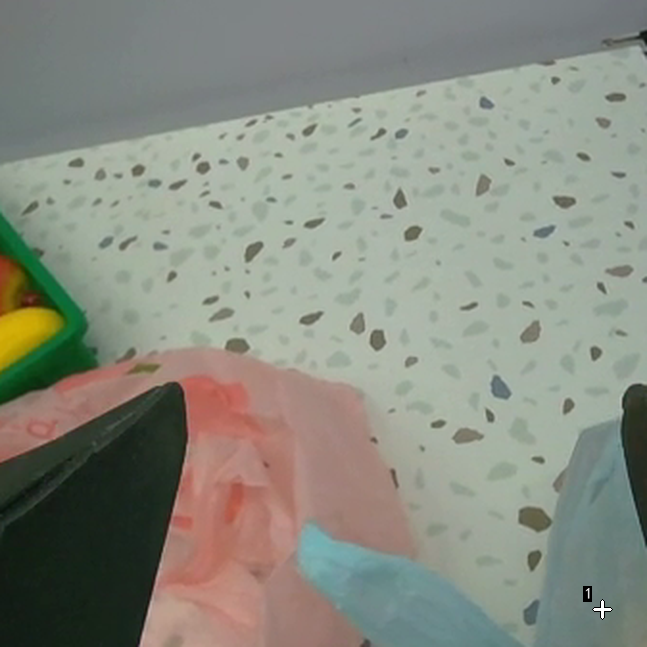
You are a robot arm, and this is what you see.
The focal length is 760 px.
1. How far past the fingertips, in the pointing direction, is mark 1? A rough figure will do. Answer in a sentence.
The axial distance from the jaws to mark 1 is 14 mm.
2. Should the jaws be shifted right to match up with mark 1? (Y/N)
Y.
